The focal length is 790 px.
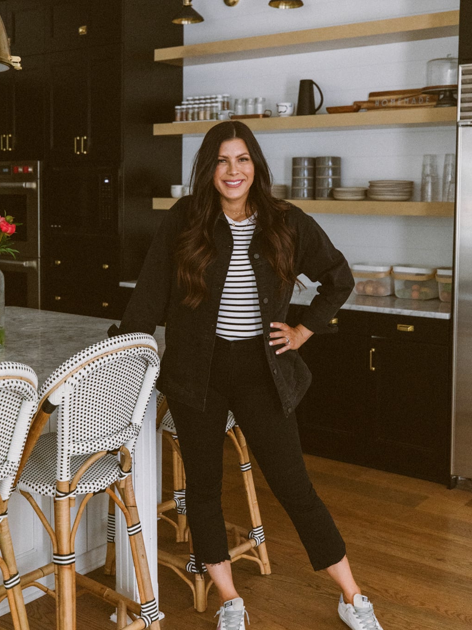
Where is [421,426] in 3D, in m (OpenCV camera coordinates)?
(0.90, 0.54, 3.83)

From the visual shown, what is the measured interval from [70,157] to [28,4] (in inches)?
42.4

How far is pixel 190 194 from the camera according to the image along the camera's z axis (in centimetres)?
227

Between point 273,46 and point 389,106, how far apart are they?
0.81 m

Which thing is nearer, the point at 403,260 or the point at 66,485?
the point at 66,485

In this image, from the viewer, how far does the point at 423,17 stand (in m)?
3.85

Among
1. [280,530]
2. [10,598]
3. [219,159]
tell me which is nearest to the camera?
[10,598]

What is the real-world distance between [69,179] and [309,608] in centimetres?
334

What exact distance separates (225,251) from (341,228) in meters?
2.48

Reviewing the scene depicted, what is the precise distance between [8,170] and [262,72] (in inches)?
73.1

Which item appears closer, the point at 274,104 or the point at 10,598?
the point at 10,598

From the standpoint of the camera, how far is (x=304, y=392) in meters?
2.25

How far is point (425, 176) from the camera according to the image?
4017mm

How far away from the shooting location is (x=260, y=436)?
2.25m

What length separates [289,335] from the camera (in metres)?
2.25

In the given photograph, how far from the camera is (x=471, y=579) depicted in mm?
2810

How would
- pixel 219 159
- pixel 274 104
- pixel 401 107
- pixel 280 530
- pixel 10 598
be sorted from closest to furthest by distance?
pixel 10 598 → pixel 219 159 → pixel 280 530 → pixel 401 107 → pixel 274 104

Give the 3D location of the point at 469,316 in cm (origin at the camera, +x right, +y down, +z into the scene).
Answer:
(105, 1, 358)

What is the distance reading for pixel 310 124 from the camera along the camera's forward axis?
426 centimetres

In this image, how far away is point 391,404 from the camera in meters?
3.91

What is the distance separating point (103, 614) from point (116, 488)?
59cm

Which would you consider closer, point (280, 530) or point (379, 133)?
point (280, 530)

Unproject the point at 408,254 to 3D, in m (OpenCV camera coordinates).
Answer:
(0.94, -0.33, 4.33)
